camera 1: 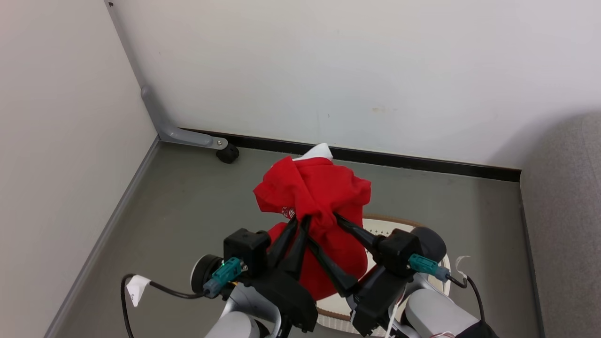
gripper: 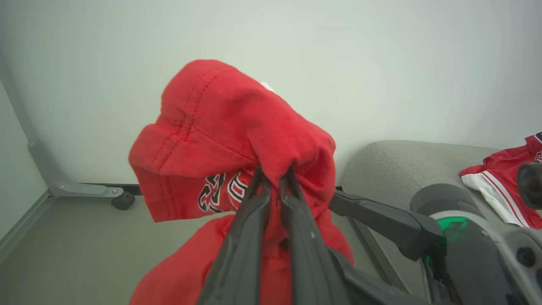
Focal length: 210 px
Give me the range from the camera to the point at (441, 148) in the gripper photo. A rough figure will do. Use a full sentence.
Judging by eye, the point at (441, 148) in the gripper photo is 722 mm from the camera.
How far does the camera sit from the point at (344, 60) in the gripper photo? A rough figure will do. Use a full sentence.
The distance from the camera to the point at (344, 60) in the gripper photo is 618 mm.
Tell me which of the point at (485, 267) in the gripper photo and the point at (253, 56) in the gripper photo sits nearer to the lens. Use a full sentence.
Looking at the point at (485, 267) in the gripper photo and the point at (253, 56) in the gripper photo, what sits nearer the lens is the point at (485, 267) in the gripper photo.
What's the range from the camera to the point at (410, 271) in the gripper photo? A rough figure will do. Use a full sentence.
The camera's distance to the point at (410, 271) in the gripper photo comes out to 520 mm.
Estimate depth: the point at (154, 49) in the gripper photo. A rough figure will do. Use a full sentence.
Relative to the camera, the point at (154, 49) in the gripper photo sits at a depth of 516 mm.
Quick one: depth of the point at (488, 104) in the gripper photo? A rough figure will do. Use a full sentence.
The z-distance from the camera to the point at (488, 104) in the gripper photo is 812 mm.
